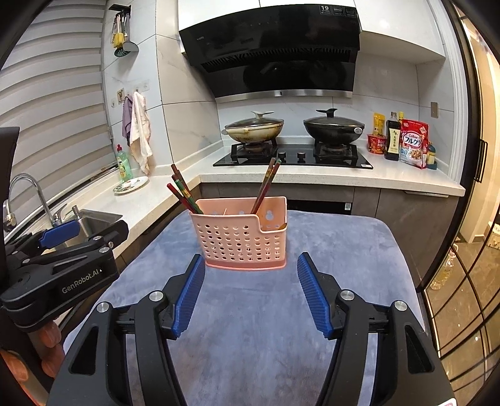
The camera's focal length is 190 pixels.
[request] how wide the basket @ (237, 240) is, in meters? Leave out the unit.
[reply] 0.179
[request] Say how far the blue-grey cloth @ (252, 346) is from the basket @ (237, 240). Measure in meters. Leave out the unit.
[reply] 0.202
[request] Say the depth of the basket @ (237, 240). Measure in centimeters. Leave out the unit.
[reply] 37.4
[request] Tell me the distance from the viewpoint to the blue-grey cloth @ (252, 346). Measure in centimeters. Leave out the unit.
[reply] 25.9
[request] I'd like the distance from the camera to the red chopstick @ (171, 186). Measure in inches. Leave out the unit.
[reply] 12.3
